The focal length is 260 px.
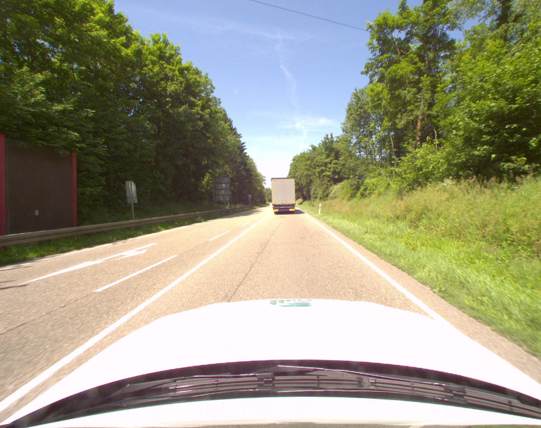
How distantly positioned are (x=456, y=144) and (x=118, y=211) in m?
20.1

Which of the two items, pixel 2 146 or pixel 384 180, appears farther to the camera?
pixel 384 180

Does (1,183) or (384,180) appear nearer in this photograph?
(1,183)

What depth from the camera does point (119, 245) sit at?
1073 centimetres

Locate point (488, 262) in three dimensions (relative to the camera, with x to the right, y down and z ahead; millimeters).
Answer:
(4669, 1020, 5405)

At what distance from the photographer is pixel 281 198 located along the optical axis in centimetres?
2789

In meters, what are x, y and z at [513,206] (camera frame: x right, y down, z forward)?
(6.04, -0.18, 6.14)

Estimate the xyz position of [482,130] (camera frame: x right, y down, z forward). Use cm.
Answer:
(738, -283, 853)

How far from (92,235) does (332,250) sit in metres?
12.1

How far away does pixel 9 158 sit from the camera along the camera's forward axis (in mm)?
10234

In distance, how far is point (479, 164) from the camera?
9.61 meters

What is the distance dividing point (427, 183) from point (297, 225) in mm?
7364

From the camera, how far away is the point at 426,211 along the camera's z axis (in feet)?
32.2

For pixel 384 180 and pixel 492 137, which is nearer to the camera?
pixel 492 137

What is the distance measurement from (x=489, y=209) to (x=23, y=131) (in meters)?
17.2

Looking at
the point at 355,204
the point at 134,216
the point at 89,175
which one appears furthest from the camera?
the point at 355,204

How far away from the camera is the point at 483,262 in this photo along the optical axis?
18.3ft

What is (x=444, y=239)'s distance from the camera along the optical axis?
25.1 ft

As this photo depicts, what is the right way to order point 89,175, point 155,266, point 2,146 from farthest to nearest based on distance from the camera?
point 89,175 → point 2,146 → point 155,266

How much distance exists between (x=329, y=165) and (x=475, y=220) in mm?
41493

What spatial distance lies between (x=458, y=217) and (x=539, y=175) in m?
2.58

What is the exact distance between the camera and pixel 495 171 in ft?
30.6

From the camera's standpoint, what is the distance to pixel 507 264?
203 inches
